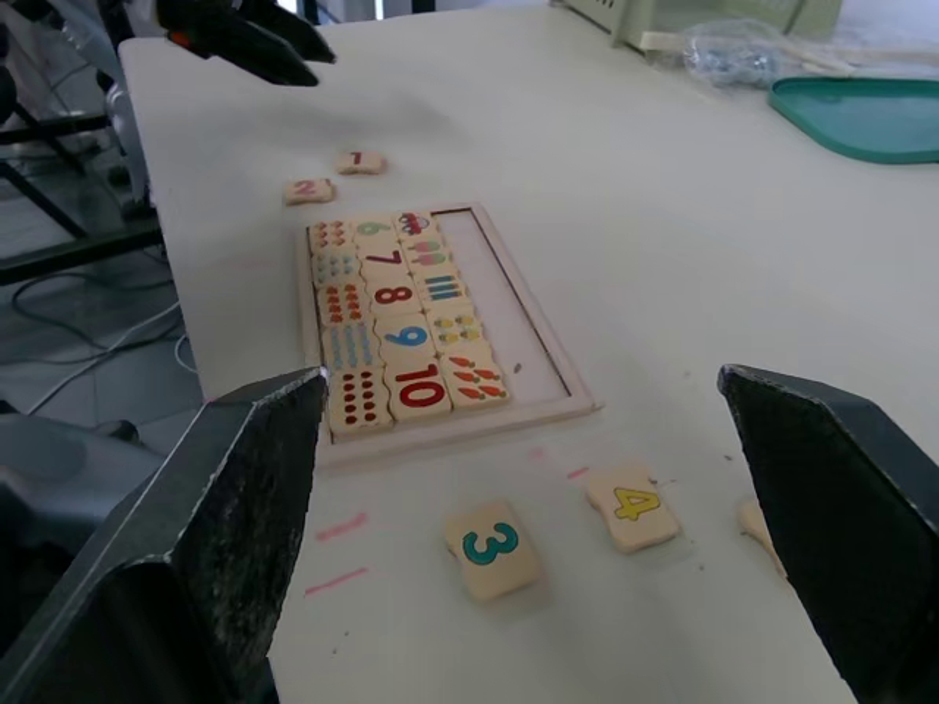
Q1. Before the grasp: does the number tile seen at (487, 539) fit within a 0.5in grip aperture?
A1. no

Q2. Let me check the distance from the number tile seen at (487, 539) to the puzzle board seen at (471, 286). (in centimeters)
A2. 15.9cm

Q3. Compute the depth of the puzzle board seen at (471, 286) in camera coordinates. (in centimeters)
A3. 33.5cm

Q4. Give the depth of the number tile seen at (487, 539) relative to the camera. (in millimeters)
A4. 220mm

